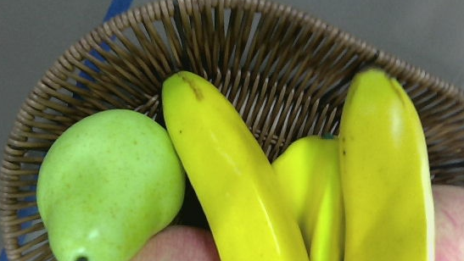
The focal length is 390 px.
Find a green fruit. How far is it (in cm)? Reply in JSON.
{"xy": [110, 187], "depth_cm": 17.2}
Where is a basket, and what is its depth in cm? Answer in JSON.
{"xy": [282, 63], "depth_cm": 22.0}
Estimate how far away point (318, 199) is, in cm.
18.7
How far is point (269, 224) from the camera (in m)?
0.172
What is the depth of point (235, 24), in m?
0.201
